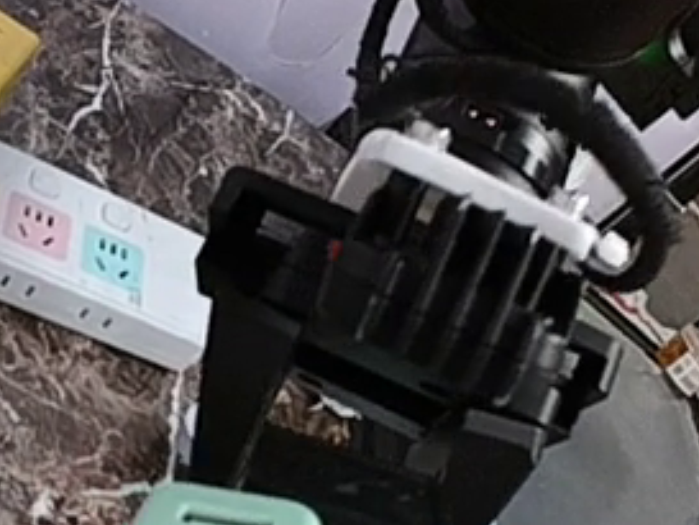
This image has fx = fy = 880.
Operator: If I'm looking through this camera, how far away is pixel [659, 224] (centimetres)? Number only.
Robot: 13.1
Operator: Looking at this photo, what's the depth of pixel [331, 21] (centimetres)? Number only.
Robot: 77.2
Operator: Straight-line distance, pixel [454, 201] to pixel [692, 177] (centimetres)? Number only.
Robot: 76.3
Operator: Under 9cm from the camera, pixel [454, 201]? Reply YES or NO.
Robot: NO
